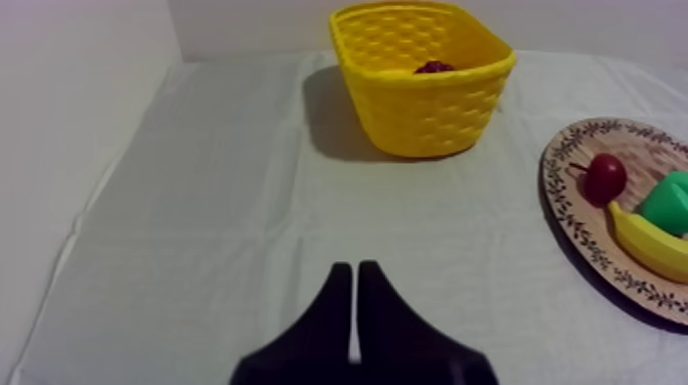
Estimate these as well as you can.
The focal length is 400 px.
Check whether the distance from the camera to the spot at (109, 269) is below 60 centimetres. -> Yes
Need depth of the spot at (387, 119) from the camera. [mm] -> 395
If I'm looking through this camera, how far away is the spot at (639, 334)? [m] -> 0.259
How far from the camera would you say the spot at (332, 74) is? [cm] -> 59.5
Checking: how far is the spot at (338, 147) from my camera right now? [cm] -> 46.3
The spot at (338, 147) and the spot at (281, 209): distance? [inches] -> 4.4
